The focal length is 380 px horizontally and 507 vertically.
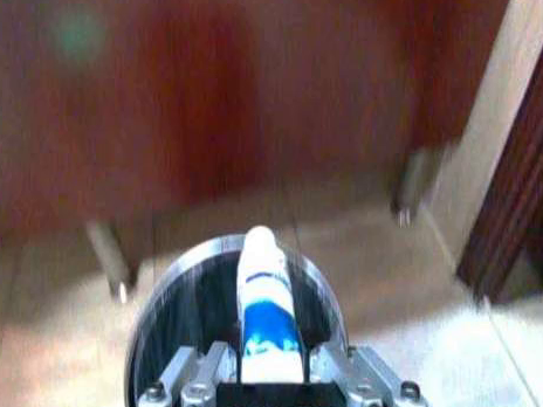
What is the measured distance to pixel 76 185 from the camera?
53.2 cm

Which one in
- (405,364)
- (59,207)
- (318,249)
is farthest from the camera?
(318,249)

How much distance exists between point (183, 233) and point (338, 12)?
47.5cm

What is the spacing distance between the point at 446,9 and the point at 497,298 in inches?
14.68

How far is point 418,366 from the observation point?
0.638 m

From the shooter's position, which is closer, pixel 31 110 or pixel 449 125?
pixel 31 110

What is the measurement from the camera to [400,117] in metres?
0.612

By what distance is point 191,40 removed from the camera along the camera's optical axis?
46.2 cm

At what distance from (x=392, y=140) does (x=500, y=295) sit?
268 millimetres

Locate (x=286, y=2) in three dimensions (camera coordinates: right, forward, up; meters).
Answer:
(0.016, 0.466, 0.181)

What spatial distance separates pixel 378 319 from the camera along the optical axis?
2.250ft

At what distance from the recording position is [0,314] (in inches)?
27.94

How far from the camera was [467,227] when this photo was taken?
688mm

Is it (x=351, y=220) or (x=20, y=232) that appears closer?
(x=20, y=232)

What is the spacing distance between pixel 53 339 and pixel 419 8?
73.0 centimetres

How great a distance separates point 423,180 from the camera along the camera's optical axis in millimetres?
759

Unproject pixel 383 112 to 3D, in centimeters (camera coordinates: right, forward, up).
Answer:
(16.9, 59.8, 10.4)
